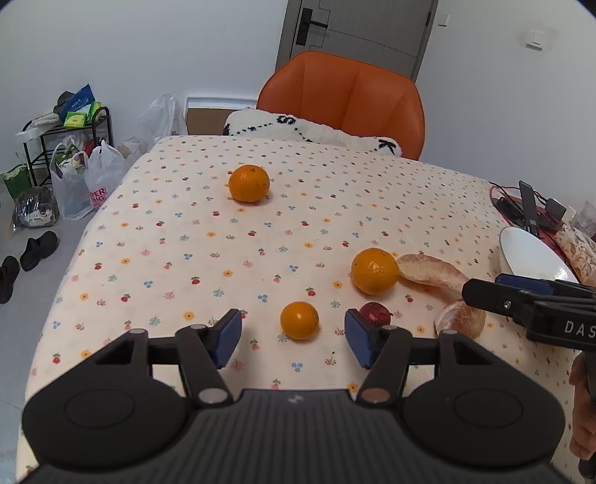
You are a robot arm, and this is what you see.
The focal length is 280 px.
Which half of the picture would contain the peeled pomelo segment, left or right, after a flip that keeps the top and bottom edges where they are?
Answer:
left
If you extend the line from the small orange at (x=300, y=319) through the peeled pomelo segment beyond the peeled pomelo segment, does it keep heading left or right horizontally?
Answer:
right
